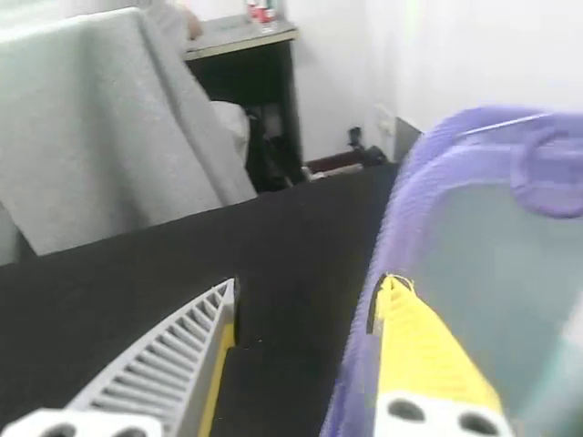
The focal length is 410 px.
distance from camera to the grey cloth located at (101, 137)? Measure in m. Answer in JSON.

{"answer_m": 0.558}

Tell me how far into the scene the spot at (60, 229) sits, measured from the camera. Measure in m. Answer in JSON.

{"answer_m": 0.604}

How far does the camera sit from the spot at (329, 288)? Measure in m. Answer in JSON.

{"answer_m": 0.391}

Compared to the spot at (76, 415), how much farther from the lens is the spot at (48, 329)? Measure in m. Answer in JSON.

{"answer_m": 0.342}

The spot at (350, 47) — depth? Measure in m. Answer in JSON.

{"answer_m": 1.616}

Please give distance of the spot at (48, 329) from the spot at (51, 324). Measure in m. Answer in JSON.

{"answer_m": 0.006}

